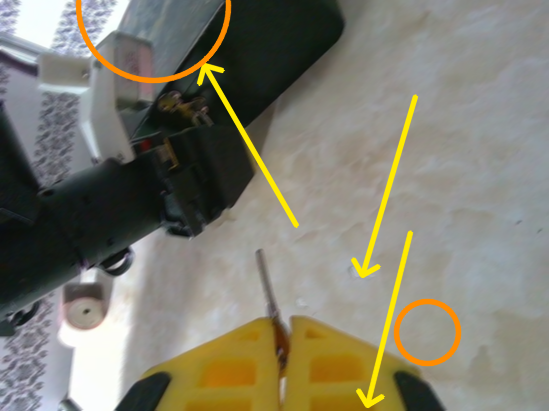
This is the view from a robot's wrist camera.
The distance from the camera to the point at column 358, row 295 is 203 mm.
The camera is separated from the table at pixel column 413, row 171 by 188 mm.
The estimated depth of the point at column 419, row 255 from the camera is 179 mm.
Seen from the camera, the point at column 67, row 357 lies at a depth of 699 mm.
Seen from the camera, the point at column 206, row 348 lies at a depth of 73 mm.
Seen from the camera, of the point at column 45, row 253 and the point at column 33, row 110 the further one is the point at column 33, row 110.
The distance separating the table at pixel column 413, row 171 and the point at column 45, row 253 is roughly 201 mm.
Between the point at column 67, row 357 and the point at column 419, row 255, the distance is 784 mm.
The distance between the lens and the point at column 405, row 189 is 190 mm.
